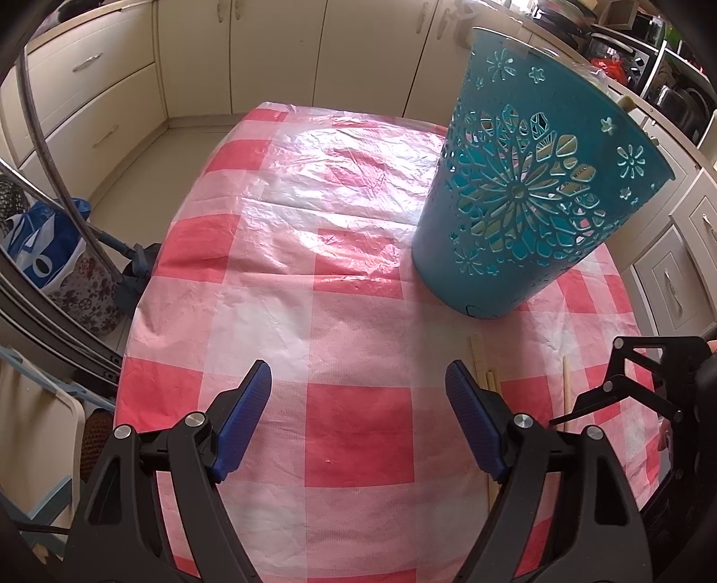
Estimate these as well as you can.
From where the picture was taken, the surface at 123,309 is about 19.2 in away.
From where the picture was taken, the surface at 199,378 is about 4.9 in away.
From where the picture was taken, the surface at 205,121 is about 38.1 in away.
